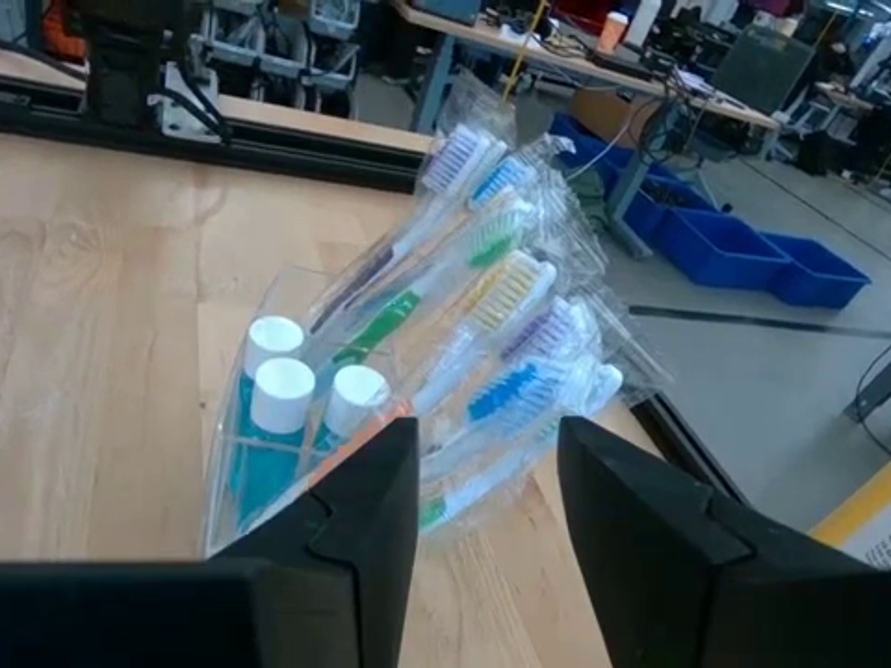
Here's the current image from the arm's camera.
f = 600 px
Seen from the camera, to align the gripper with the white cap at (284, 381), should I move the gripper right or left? Left.
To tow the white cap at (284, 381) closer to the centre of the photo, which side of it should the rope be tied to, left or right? Right.
